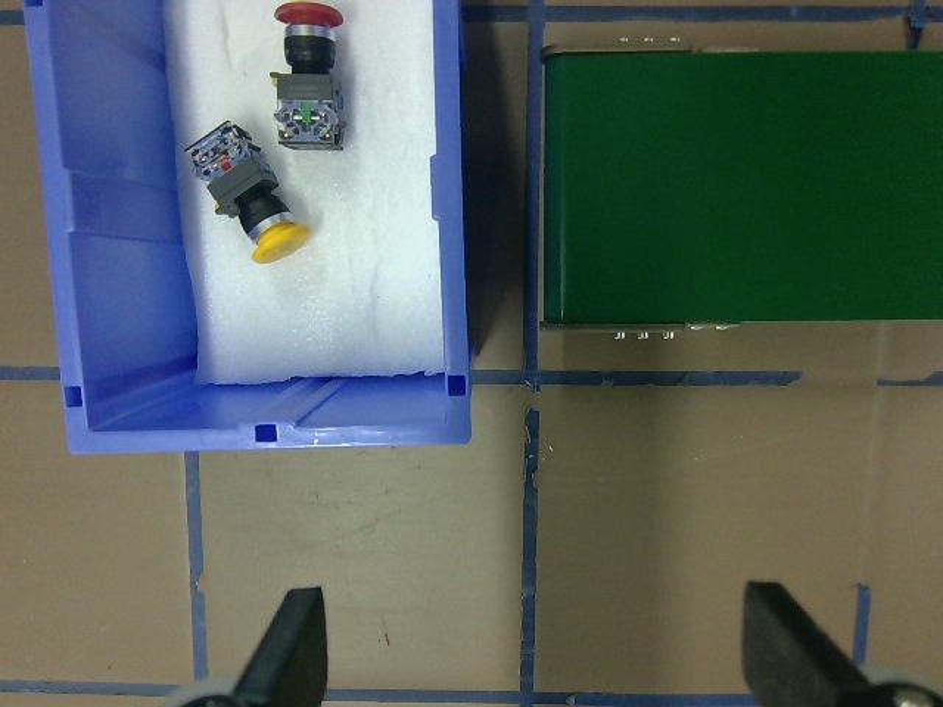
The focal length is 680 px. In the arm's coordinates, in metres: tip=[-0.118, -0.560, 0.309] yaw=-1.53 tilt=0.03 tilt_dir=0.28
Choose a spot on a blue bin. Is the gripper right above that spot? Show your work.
Blue bin: pixel (125, 315)
Where the gripper would land: (501, 402)
Offset right in the image ≈ -0.206 m
Offset up in the image ≈ 0.066 m
Image right, in the arm's axes = (cos(yaw), sin(yaw)) = (cos(-1.53), sin(-1.53)) = (0.041, -0.999)
Image up, in the arm's axes = (-sin(yaw), cos(yaw)) = (0.999, 0.041)
Move = offset right * image right + offset up * image up = -0.206 * (0.041, -0.999) + 0.066 * (0.999, 0.041) = (0.057, 0.208) m
Target = tip + move = (-0.118, -0.560) + (0.057, 0.208) = (-0.061, -0.352) m
Distance to move = sqrt(0.057^2 + 0.208^2) = 0.216 m
Lined up (within 0.02 m)? 0.216 >= 0.02, so no
